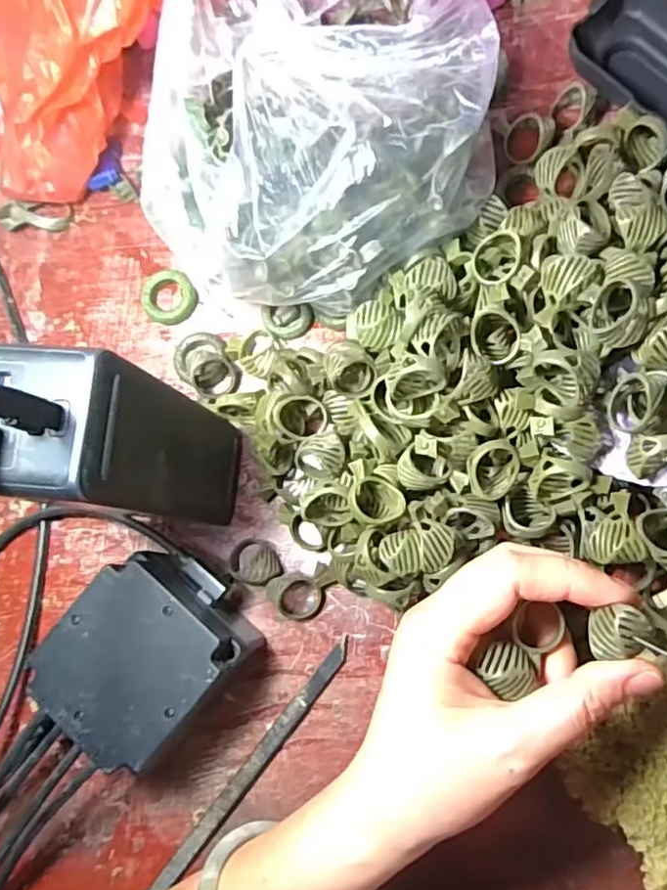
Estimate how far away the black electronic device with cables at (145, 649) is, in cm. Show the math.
Opposite edges: (211, 573), (66, 736)
Physical span ≈ 10.7 cm
Apparent span = sqrt((211 - 66)^2 + (736 - 573)^2) = 218 px
Focal length ≈ 610 px
Depth = focal length * physical span / apparent span = 610 * 10.7 / 218 = 29.9 cm
